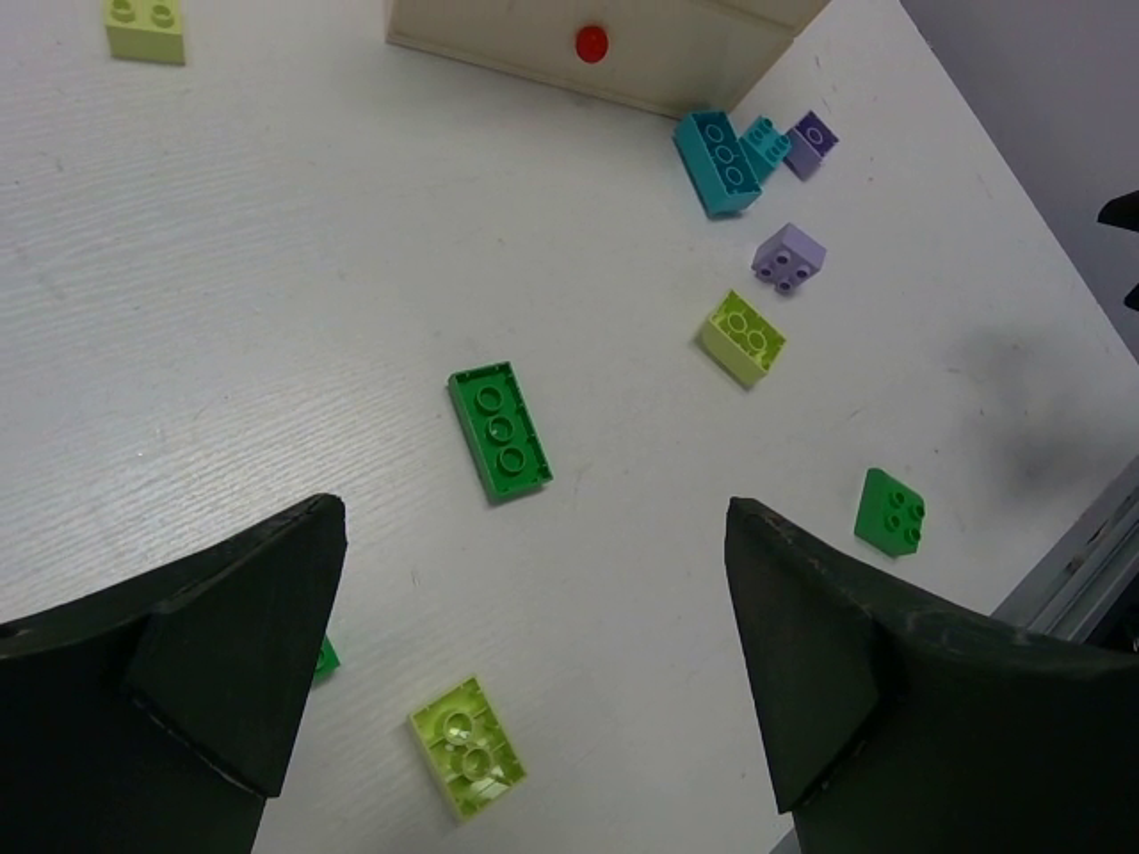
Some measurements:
Input: Is the lime brick at (465, 742)'s width under 7.6 centimeters? True or false?
Output: True.
Input: Is the lilac brick at (789, 258)'s width under 8 centimeters? True or false?
Output: True.
Input: the depth at the dark green brick at (495, 422)? A rough figure will do. Tell me briefly.
Output: Its depth is about 34 centimeters.
Input: How far into the scene is the lilac brick at (789, 258), counting from the camera? A rough figure will do. Tell me briefly.
Output: 44 centimeters.
Input: Can you estimate how long the dark green brick at (495, 422) is? A rough figure will do. Tell me briefly.
Output: Probably 6 centimeters.
Input: Estimate depth: the red knob. A rough figure will do. Tell me briefly.
Output: Depth: 40 centimeters.
